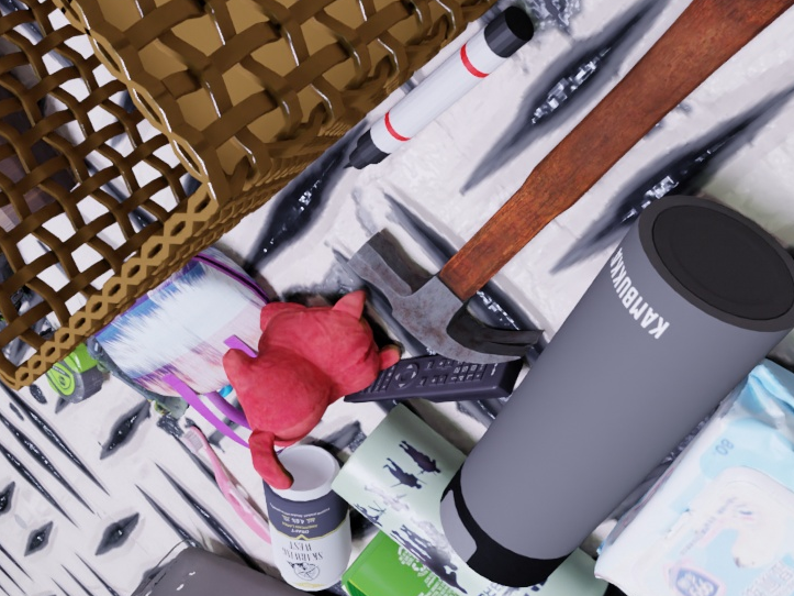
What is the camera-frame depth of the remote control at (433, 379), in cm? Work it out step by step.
Edge pixels: (345, 397), (507, 396)
Real span across the view ≈ 10.4 cm
Apparent span = √((507 - 345)² + (397 - 396)²) = 162 px
Focal length ≈ 1010 px
Distance from the camera = focal length · real span / apparent span = 1010 · 10.4 / 162 = 64.8 cm
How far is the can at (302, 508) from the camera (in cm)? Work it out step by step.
Edge pixels: (298, 444), (320, 591)
Real span across the view ≈ 11.8 cm
Apparent span = √((320 - 298)² + (591 - 444)²) = 149 px
Distance from the camera = focal length · real span / apparent span = 1010 · 11.8 / 149 = 80.0 cm
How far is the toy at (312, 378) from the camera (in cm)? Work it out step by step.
Edge pixels: (365, 301), (248, 440)
Real span across the view ≈ 11.7 cm
Apparent span = √((365 - 248)² + (440 - 301)²) = 182 px
Distance from the camera = focal length · real span / apparent span = 1010 · 11.7 / 182 = 64.9 cm
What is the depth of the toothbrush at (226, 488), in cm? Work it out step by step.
Edge pixels: (186, 428), (270, 541)
Real span across the view ≈ 12.6 cm
Apparent span = √((270 - 186)² + (541 - 428)²) = 141 px
Distance from the camera = focal length · real span / apparent span = 1010 · 12.6 / 141 = 90.3 cm
